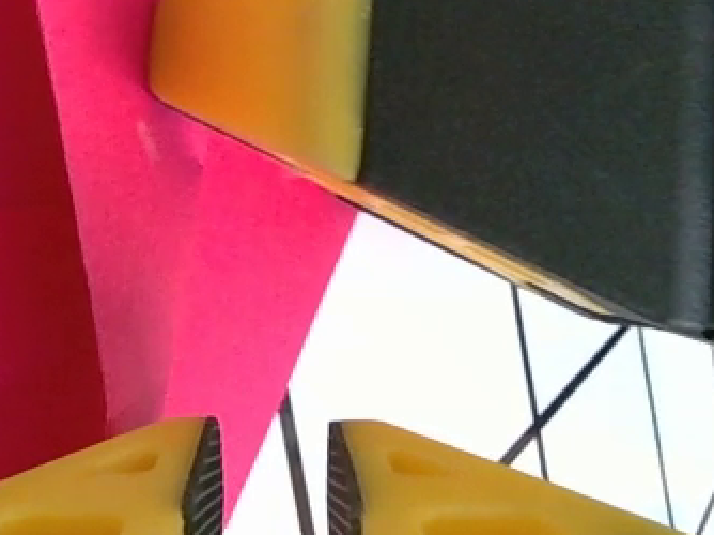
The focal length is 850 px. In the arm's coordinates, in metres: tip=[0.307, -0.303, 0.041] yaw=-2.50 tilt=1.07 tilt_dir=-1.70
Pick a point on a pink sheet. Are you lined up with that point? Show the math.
Pink sheet: pixel (122, 302)
Where the gripper would land if it went straight down: (91, 436)
Gap right in the picture ≈ 0.003 m
Gap up in the picture ≈ 0.017 m
Picture right, in the arm's axes = (cos(yaw), sin(yaw)) = (cos(-2.50), sin(-2.50)) = (-0.801, -0.598)
Picture up, in the arm's axes = (-sin(yaw), cos(yaw)) = (0.598, -0.801)
Move = gap right * picture right + gap up * picture up = 0.003 * (-0.801, -0.598) + 0.017 * (0.598, -0.801) = (0.008, -0.015) m
Target = tip + move = (0.307, -0.303) + (0.008, -0.015) = (0.315, -0.318) m
Length of the move = sqrt(0.008^2 + (-0.015)^2) = 0.017 m
Lined up (within 0.02 m)? 0.017 < 0.02, so yes
